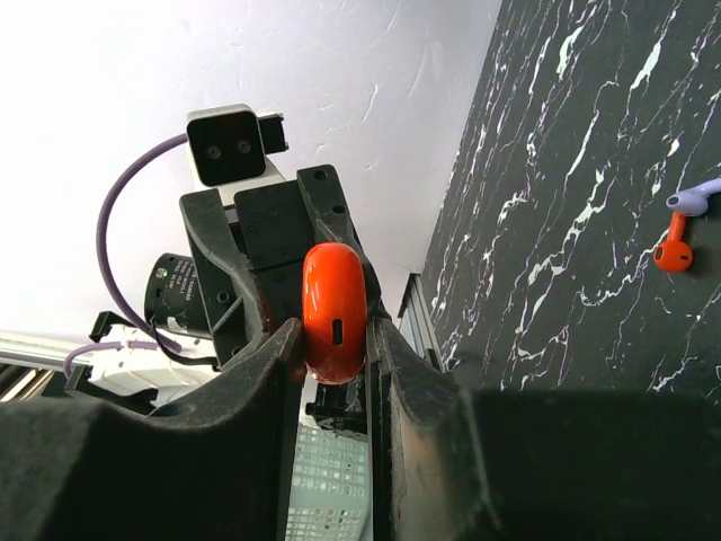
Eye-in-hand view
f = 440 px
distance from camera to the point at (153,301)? 0.303 meters.
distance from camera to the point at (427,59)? 0.637 meters.
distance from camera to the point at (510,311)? 0.394 meters.
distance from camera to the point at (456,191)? 0.633 meters.
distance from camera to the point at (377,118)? 0.673 meters.
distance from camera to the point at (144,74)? 0.645 meters.
